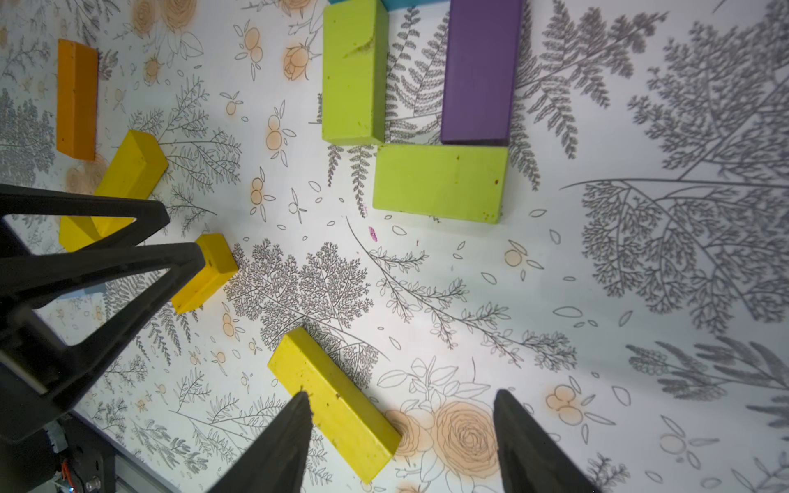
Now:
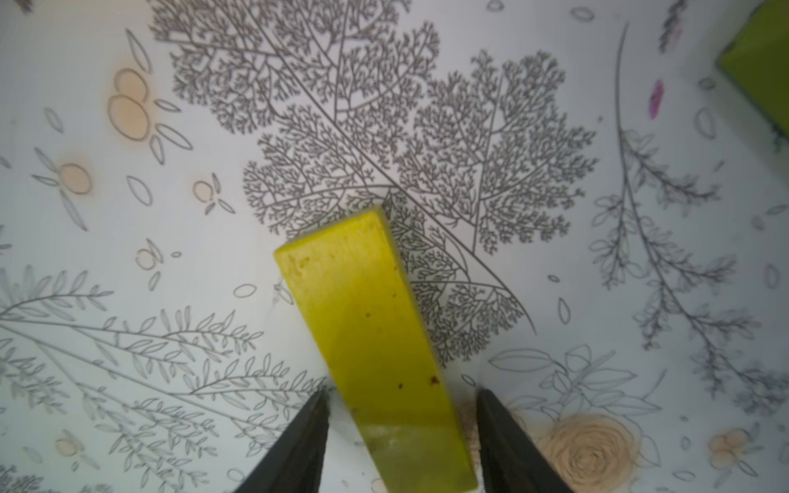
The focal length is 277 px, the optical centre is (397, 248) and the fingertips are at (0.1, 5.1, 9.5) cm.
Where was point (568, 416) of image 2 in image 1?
[437, 408]
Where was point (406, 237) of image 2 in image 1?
[316, 335]
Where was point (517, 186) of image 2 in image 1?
[343, 294]
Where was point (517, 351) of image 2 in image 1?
[387, 374]
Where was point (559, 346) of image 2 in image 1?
[404, 363]
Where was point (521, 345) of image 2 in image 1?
[386, 370]
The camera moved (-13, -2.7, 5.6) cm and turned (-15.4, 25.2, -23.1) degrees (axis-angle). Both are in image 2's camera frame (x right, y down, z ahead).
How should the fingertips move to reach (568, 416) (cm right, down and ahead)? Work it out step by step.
In image 1: (437, 408)
Lens distortion: small
Without the rotation = (437, 408) rotated by (15.4, -25.2, 23.1) degrees = (267, 308)
Disparity in x = 267 - 568 = -301 px
Pixels from centre = 267 - 397 = -130 px
Depth = (focal length * move right - pixels from centre * move ahead) / disparity = (277 * (-13) - (-130) * 5.6) / (-301) = (-3601 - (-728)) / (-301) = -2873 / (-301) = 9.5 cm
Right of the camera ≈ 5.9 cm
Down from the camera ≈ 5.4 cm
Offset = (right, down, depth) - fingertips = (5.9, 5.4, 9.5) - (0.1, 5.1, 9.5) = (5.8, 0.3, 0.0) cm
Is that point where the fingertips would close? no
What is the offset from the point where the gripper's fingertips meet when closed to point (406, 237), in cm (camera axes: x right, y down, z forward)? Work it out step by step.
In image 1: (316, 335)
Lens distortion: small
Without the rotation = (316, 335) rotated by (15.4, -25.2, 23.1) degrees = (139, 195)
Disparity in x = 139 - 406 = -267 px
Pixels from centre = 139 - 397 = -258 px
Depth = (focal length * move right - pixels from centre * move ahead) / disparity = (277 * (-13) - (-258) * 5.6) / (-267) = (-3601 - (-1444.8)) / (-267) = -2156.2 / (-267) = 8.1 cm
Right of the camera = (x - centre x) * depth / focal length = (406 - 397) * 8.1 / 277 = 0.3 cm
Down from the camera = (y - centre y) * depth / focal length = (237 - 248) * 8.1 / 277 = -0.3 cm
Offset = (right, down, depth) - fingertips = (0.3, -0.3, 8.1) - (0.1, 5.1, 9.5) = (0.2, -5.4, -1.4) cm
Is that point where the fingertips would close? no
